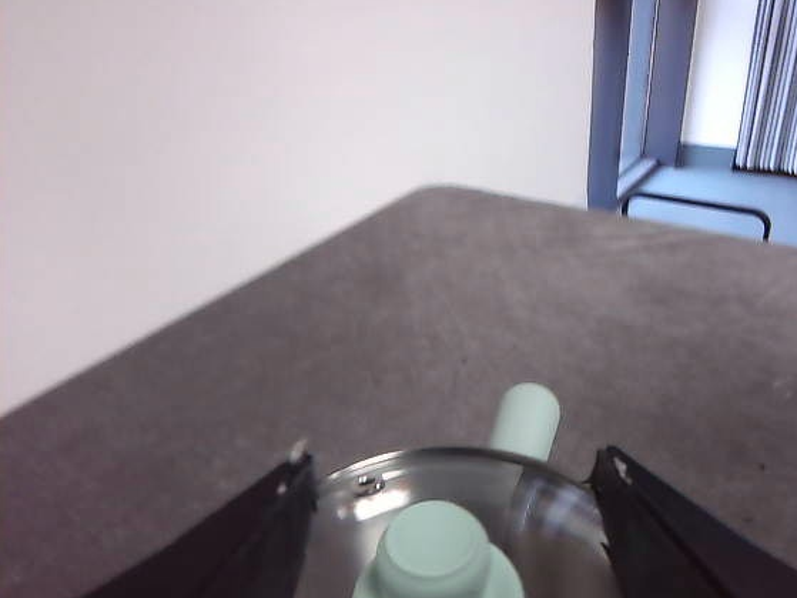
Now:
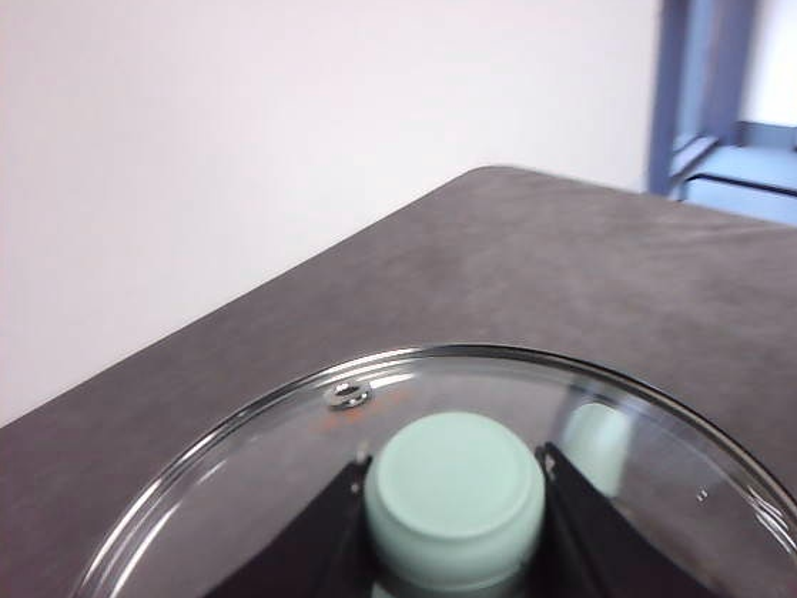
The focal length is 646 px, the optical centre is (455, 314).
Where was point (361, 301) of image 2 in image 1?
[304, 318]
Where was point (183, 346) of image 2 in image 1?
[122, 369]
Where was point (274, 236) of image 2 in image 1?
[215, 257]
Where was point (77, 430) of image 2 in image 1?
[12, 456]
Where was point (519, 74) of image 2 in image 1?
[457, 98]
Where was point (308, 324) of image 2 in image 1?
[251, 342]
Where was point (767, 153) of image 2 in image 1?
[706, 173]
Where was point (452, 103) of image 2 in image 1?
[391, 126]
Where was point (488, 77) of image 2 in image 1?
[425, 101]
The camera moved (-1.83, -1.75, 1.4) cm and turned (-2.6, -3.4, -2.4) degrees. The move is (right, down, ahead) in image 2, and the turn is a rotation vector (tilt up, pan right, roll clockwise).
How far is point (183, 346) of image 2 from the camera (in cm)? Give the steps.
Match in image 1: (122, 369)
Lens distortion: small
Without the rotation = (122, 369) rotated by (2.6, 3.4, 2.4) degrees = (169, 326)
Disparity in y = 326 − 346 = -20 px
Pixels from centre = 326 − 314 = 12 px
Depth = (focal length × move down − pixels from centre × move ahead) / disparity = (646 × (-1.75) − 12 × 1.4) / (-20) = (-1130.5 − 16.8) / (-20) = -1147.3 / (-20) = 57.4 cm
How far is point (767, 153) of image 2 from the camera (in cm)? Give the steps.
Match in image 1: (706, 173)
Lens distortion: small
Without the rotation = (706, 173) rotated by (2.6, 3.4, 2.4) degrees = (761, 150)
Disparity in x = 761 − 767 = -6 px, too small to triangulate
Estimated depth ≈ 313.9 cm
